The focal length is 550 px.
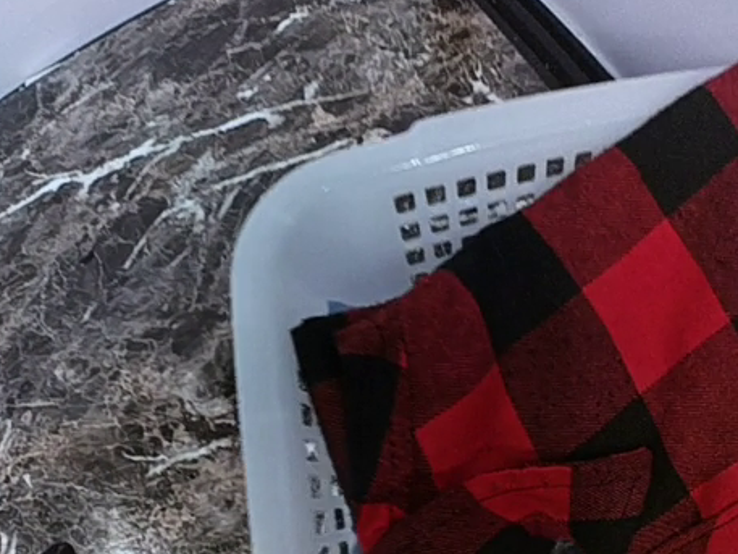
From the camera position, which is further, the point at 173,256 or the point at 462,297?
the point at 173,256

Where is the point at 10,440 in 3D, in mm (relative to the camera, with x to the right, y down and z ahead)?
(-207, 94, 263)

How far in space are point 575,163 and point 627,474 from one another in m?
0.100

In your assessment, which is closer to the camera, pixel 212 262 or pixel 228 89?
pixel 212 262

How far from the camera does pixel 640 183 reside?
15.6cm

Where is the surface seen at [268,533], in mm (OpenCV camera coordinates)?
(-25, 66, 130)

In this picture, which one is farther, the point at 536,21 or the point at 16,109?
the point at 16,109

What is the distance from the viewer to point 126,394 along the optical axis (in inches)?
10.38

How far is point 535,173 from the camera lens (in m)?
0.175

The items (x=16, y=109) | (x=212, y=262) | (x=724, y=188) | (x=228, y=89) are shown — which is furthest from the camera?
(x=16, y=109)

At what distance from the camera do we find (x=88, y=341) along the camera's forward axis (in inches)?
11.00

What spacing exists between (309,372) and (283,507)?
0.038 meters

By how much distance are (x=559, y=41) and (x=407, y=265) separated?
0.241m

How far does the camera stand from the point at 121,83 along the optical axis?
35.7 cm

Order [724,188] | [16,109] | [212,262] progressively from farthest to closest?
[16,109], [212,262], [724,188]

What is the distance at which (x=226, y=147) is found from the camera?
0.314m

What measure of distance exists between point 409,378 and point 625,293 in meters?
0.070

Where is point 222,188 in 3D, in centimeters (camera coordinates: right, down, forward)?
(-8.3, -5.1, 30.3)

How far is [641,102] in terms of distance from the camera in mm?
164

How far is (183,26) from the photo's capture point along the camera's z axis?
1.209ft

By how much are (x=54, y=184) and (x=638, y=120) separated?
1.133 feet

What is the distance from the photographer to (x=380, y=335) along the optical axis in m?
0.149

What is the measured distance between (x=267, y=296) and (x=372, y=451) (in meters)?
0.053
